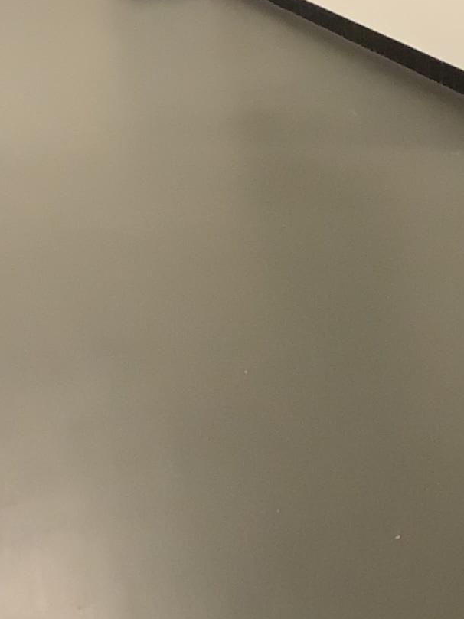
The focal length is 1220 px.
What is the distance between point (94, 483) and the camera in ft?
7.89

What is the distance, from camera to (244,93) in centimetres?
465

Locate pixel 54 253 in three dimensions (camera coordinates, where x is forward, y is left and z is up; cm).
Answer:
(340, 48, 15)

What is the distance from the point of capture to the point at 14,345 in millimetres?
2930

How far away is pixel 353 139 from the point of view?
414 cm

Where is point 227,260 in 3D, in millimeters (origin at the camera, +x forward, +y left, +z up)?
(3299, 13, 133)

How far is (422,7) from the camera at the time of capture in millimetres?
4679

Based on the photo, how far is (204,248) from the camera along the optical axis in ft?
11.1

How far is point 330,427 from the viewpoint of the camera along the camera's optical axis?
2.53 metres

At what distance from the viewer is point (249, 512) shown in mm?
2288

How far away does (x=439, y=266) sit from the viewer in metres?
3.20
